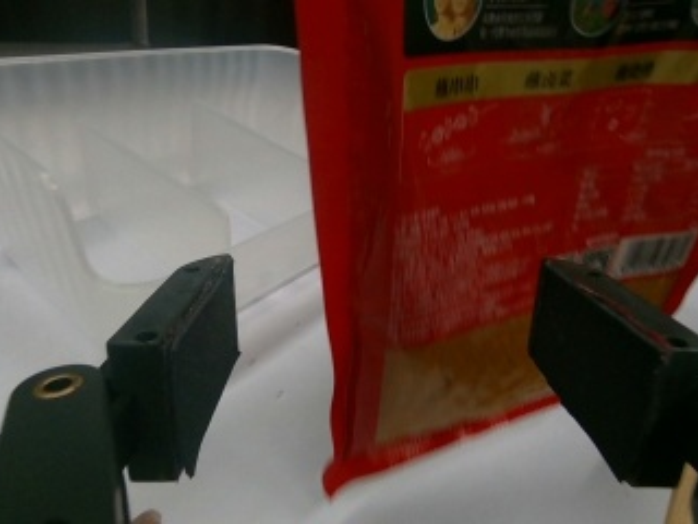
**Question:** How far off is the spot at pixel (646, 367) from whoever took this picture? A rough figure will do. Don't use digits.
**Answer:** three inches

**Question:** What's the distance to the spot at pixel (522, 426) from the camera position? A rough figure will do. Don't use digits.
**Answer:** nine inches

**Question:** Tell me how far into the scene the spot at pixel (465, 503) sits, measured from the camera. A rough figure will do. Don't use digits.
**Answer:** seven inches

**Question:** Measure how far the spot at pixel (62, 322) and the spot at pixel (646, 367) are from each other. A rough figure will do. Don't use digits.
**Answer:** nine inches

**Question:** Is it the spot at pixel (145, 99) or the spot at pixel (27, 315) that's closer to the camera?
**Answer:** the spot at pixel (27, 315)

**Question:** Please tell me the depth of the spot at pixel (62, 322) as seen from the camera. A rough figure will do. Don't use digits.
**Answer:** nine inches

**Question:** distance from camera to the spot at pixel (160, 27)? A rough figure will do. Don't use digits.
**Answer:** fifty-eight inches

